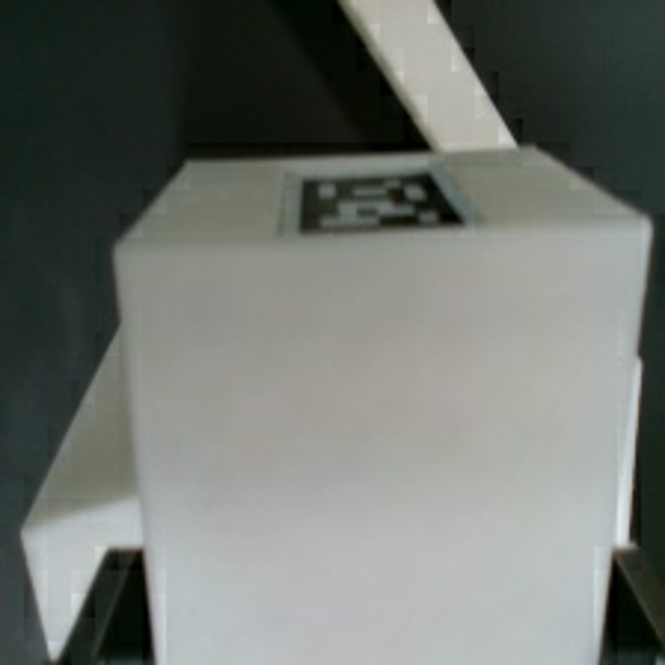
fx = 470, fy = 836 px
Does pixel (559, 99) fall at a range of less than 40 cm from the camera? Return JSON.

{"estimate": true}

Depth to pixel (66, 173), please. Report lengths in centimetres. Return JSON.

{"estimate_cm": 20.1}

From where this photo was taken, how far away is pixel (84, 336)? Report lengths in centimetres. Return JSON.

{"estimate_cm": 21.5}

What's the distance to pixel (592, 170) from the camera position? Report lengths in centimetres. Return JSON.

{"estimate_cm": 23.1}

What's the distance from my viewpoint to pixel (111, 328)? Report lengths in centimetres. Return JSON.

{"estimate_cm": 21.6}

